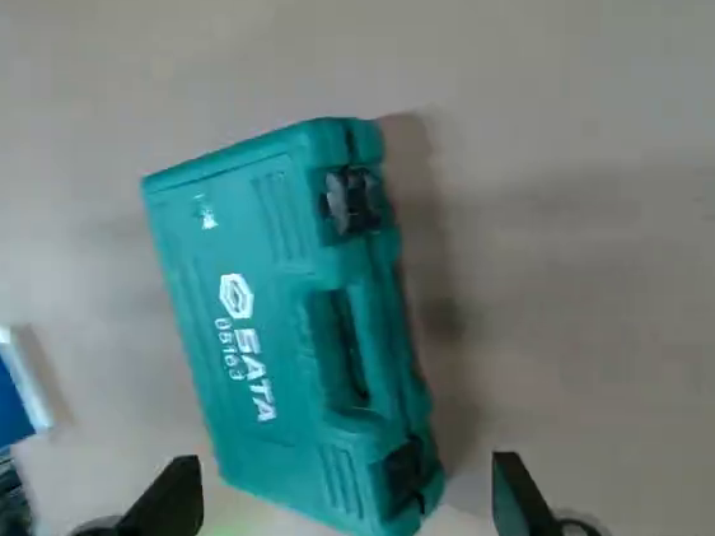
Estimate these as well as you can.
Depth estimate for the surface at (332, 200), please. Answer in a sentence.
Seen from the camera, the surface at (332, 200) lies at a depth of 14 inches.

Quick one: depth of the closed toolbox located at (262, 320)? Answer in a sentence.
The range from the camera to the closed toolbox located at (262, 320) is 17 inches.

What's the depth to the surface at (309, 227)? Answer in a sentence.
The z-distance from the camera to the surface at (309, 227) is 14 inches.

